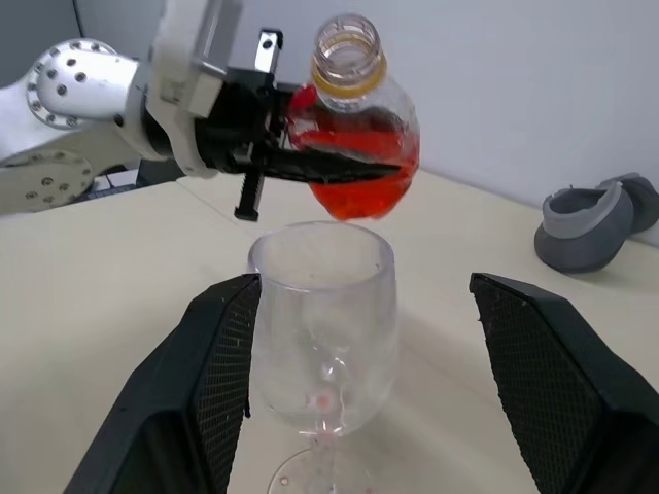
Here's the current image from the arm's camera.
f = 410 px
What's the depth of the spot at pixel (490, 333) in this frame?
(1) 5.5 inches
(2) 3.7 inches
2
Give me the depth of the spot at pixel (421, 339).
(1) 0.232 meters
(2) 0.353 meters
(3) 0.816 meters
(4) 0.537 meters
2
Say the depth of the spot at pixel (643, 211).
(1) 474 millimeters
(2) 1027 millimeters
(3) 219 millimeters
1
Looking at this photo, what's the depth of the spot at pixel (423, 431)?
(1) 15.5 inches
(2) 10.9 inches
2
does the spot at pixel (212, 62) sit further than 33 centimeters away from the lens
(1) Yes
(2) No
2
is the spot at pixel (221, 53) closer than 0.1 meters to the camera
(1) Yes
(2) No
2
